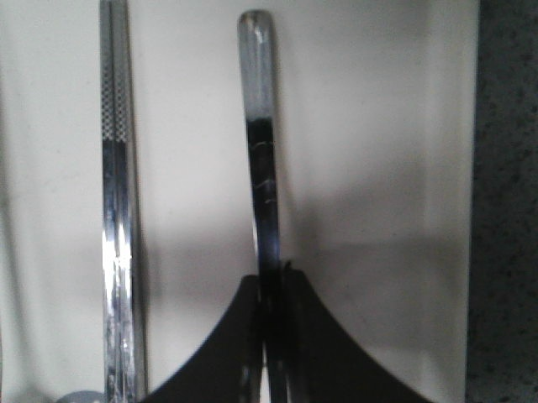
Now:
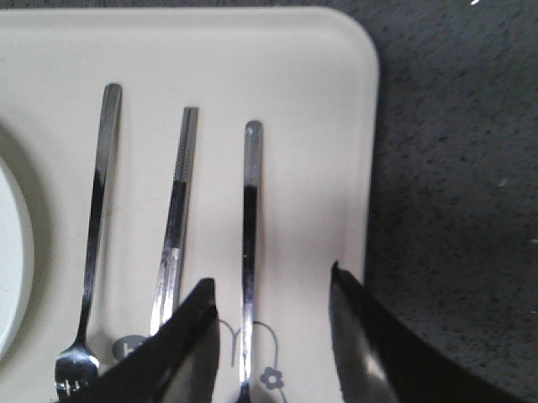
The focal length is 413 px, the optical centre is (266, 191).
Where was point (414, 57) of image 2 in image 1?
out of view
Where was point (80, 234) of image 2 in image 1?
out of view
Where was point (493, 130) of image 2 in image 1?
out of view
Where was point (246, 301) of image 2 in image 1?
hidden
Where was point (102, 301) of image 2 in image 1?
[24, 344]
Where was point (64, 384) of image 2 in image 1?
out of view
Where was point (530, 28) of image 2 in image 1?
out of view
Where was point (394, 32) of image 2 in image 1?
out of view
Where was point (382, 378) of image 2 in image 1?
on the gripper
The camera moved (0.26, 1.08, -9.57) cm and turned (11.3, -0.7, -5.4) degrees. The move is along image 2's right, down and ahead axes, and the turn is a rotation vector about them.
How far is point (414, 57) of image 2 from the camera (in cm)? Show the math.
Match in image 1: out of view, so can't triangulate
Estimated depth: about 21.4 cm
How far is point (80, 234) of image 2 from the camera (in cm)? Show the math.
Match in image 1: out of view, so can't triangulate
Estimated depth: about 23.0 cm
